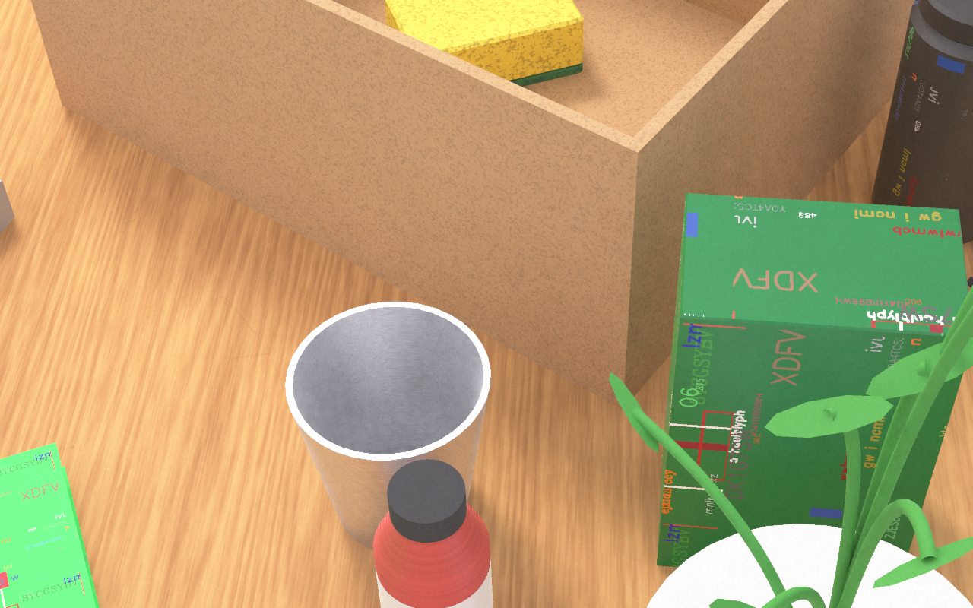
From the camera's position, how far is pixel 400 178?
768 millimetres

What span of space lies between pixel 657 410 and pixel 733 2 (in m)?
0.311

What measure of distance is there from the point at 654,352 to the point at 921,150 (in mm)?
171

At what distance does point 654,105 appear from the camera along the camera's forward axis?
923mm

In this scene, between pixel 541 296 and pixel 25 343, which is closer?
pixel 541 296

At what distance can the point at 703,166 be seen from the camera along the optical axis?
71.9 centimetres

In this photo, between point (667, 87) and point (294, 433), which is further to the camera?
point (667, 87)

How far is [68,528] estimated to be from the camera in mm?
713

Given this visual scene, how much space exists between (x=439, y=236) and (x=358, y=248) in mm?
71

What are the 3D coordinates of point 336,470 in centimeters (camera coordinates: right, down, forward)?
(-6.4, 7.1, 66.8)

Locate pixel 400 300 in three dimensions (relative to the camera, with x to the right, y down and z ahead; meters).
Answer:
(-0.045, -0.002, 0.828)

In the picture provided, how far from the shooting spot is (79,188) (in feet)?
2.930

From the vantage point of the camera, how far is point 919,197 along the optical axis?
0.815 meters

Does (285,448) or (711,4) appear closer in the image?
(285,448)

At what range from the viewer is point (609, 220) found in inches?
27.12

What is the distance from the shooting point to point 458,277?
792 mm

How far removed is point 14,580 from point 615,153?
0.323 meters

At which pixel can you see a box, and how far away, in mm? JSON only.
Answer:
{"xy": [794, 342], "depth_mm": 591}

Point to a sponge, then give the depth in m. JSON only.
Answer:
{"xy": [499, 34], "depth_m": 0.907}
